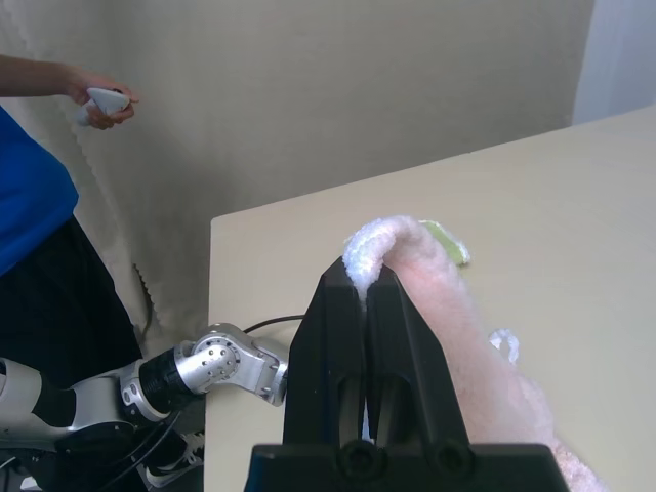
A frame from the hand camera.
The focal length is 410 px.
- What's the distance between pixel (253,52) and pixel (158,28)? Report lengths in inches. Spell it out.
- Ten inches.
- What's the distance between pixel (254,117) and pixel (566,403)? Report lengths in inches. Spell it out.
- Forty-two inches.
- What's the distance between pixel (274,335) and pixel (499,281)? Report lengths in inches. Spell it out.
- Twelve inches.
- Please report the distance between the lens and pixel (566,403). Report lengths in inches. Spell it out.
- Sixteen inches.
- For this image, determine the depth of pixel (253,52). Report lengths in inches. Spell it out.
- Forty-three inches.
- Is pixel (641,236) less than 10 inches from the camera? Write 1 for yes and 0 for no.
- 0
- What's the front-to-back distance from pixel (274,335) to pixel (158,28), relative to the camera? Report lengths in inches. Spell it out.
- Twenty inches.
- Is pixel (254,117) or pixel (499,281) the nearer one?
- Pixel (499,281).
